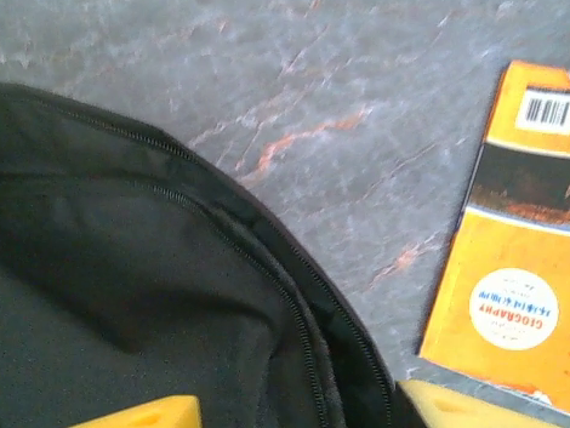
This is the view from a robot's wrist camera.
How far away is the orange book at [562, 290] from the hand's fingertips?
1: 53.2 cm 2: 25.5 cm 3: 231.4 cm 4: 111.0 cm
2: 25.5 cm
